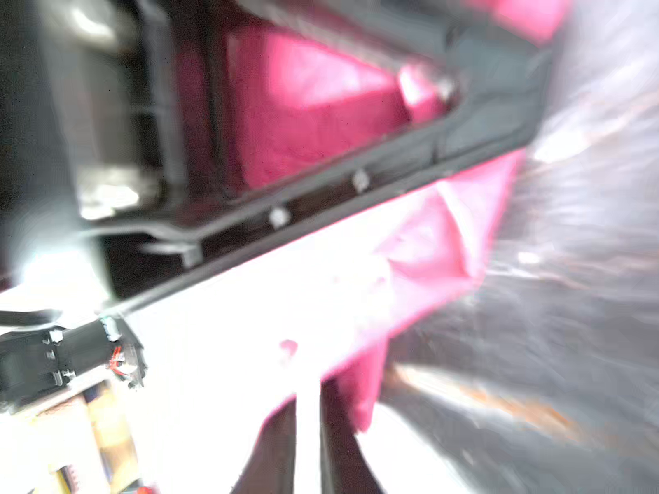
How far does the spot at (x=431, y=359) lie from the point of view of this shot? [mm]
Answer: 84mm
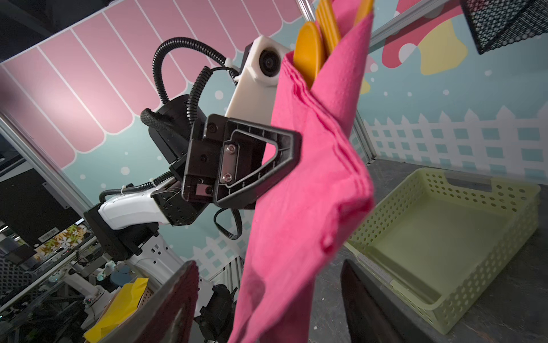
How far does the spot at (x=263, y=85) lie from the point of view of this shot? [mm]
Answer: 175mm
